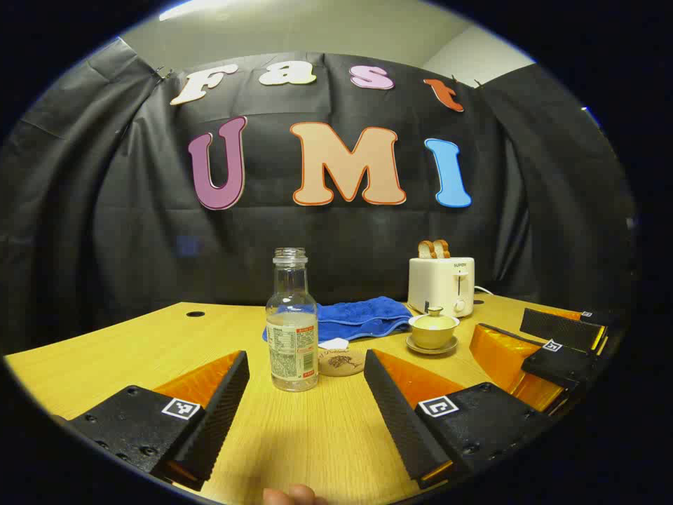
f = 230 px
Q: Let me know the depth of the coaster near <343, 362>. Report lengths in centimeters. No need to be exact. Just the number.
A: 31
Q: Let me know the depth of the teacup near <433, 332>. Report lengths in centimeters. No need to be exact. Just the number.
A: 31
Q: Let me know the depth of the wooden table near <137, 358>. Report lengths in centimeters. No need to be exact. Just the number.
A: 23
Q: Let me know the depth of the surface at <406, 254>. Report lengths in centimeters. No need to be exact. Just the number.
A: 68
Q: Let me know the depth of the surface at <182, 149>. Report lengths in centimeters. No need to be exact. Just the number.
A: 59
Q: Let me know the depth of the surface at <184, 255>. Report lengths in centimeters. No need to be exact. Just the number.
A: 62
